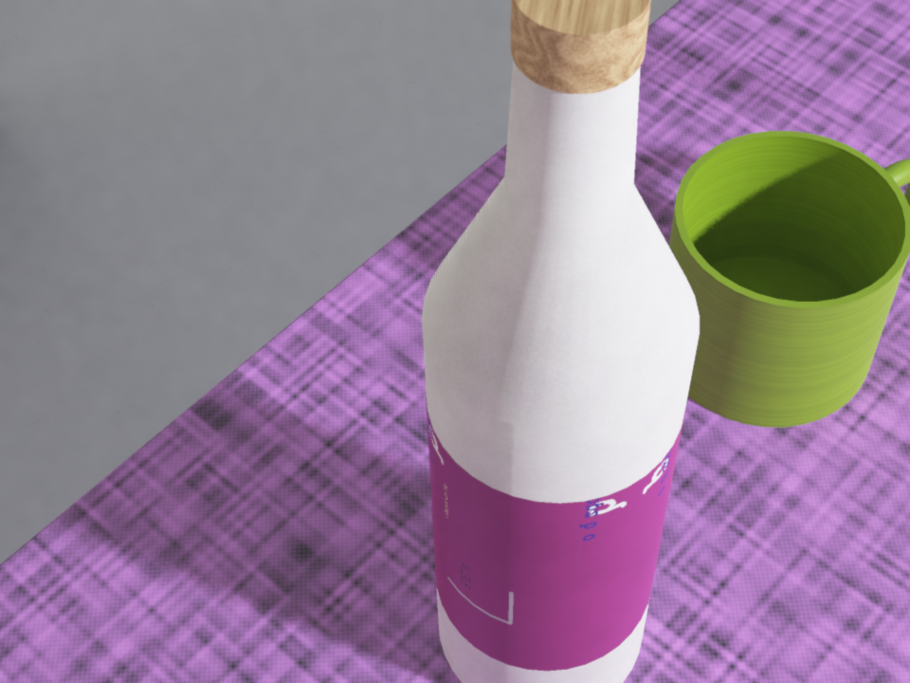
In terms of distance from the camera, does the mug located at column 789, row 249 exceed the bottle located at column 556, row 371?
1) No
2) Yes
2) Yes
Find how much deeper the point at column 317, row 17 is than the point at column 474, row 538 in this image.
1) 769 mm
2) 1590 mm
2) 1590 mm
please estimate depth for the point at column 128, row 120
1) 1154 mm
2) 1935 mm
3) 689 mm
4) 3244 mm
2) 1935 mm
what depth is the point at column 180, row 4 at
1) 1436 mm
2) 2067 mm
2) 2067 mm
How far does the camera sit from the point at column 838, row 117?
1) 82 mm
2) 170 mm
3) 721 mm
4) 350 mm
3) 721 mm
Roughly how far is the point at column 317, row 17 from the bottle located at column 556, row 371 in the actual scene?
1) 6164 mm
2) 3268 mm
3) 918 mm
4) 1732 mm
4) 1732 mm
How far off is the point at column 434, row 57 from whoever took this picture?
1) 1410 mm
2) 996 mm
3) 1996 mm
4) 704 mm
3) 1996 mm
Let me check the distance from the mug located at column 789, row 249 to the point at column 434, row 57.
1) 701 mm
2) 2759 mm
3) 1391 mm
3) 1391 mm
